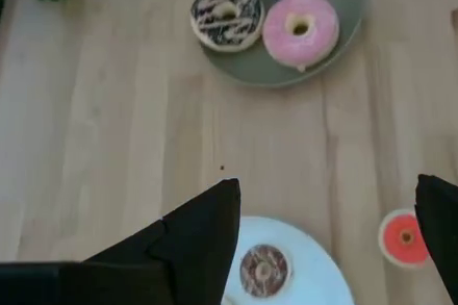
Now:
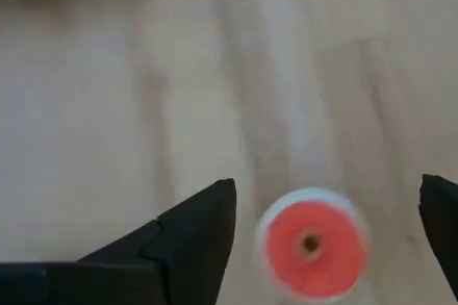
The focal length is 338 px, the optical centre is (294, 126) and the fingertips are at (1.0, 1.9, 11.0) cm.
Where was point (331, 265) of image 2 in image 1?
[414, 249]
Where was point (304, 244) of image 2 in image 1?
[402, 236]
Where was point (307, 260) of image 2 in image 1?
[403, 244]
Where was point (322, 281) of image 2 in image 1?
[409, 256]
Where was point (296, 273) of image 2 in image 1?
[396, 249]
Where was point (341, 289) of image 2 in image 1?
[418, 261]
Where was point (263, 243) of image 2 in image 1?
[382, 232]
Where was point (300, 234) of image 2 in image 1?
[400, 231]
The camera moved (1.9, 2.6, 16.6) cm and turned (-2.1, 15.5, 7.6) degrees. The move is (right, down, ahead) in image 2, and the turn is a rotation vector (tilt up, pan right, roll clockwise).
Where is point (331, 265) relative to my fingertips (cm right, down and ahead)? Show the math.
In image 1: (414, 249)
Lens distortion: small
Corrected for the turn = (414, 249) rotated by (2.1, -15.5, -7.6) degrees = (330, 218)
Disparity in y = 218 - 265 = -47 px
Pixels from centre = 218 - 126 = 92 px
Depth = (focal length * move down - pixels from centre * move ahead) / disparity = (338 * 2.6 - 92 * 16.6) / (-47) = (878.8 - 1527.2) / (-47) = -648.4 / (-47) = 13.8 cm
Right of the camera = (x - centre x) * depth / focal length = (331 - 294) * 13.8 / 338 = 1.5 cm
Down from the camera = (y - centre y) * depth / focal length = (265 - 126) * 13.8 / 338 = 5.7 cm
From the fingertips = (right, down, depth) - fingertips = (1.5, 5.7, 13.8) - (1.0, 1.9, 11.0) = (0.5, 3.8, 2.8) cm
Between the fingers? no
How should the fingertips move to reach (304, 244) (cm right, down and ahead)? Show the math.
In image 1: (402, 236)
Lens distortion: small
Corrected for the turn = (402, 236) rotated by (2.1, -15.5, -7.6) degrees = (319, 209)
Disparity in y = 209 - 244 = -35 px
Pixels from centre = 209 - 126 = 83 px
Depth = (focal length * move down - pixels from centre * move ahead) / disparity = (338 * 2.6 - 83 * 16.6) / (-35) = (878.8 - 1377.8) / (-35) = -499 / (-35) = 14.3 cm
Right of the camera = (x - centre x) * depth / focal length = (304 - 294) * 14.3 / 338 = 0.4 cm
Down from the camera = (y - centre y) * depth / focal length = (244 - 126) * 14.3 / 338 = 5.0 cm
From the fingertips = (right, down, depth) - fingertips = (0.4, 5.0, 14.3) - (1.0, 1.9, 11.0) = (-0.6, 3.1, 3.3) cm
Between the fingers? no
